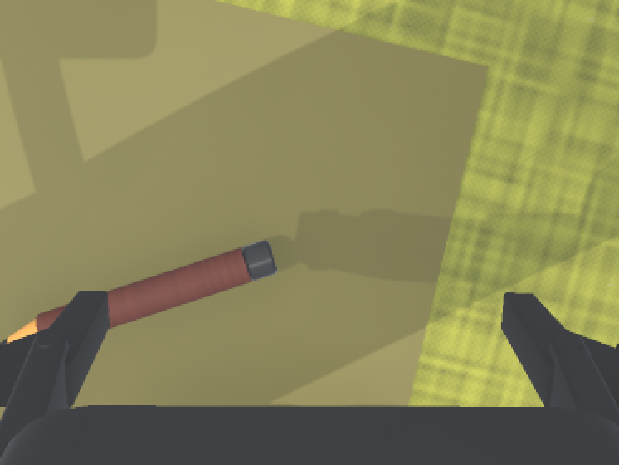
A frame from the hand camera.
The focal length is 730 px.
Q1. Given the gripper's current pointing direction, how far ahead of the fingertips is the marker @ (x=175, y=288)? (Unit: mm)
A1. 56 millimetres

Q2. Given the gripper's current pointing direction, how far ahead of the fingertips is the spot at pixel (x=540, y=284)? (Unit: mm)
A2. 77 millimetres

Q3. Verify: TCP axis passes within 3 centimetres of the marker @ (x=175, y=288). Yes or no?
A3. no

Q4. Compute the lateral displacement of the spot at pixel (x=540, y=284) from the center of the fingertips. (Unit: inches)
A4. right: 3.4 inches

